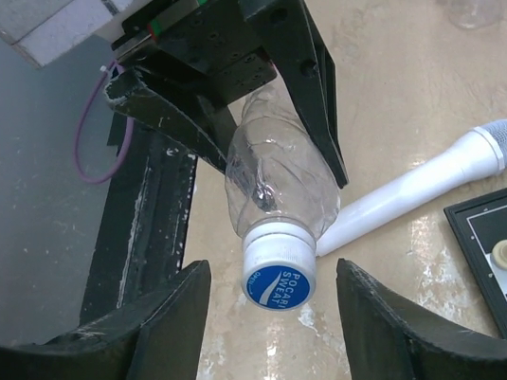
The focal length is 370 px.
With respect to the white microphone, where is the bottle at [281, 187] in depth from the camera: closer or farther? closer
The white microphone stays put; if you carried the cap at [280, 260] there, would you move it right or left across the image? right
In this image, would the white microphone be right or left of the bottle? right
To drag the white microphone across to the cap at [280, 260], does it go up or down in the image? down
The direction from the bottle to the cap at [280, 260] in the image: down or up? down
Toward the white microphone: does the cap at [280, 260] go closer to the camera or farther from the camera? farther
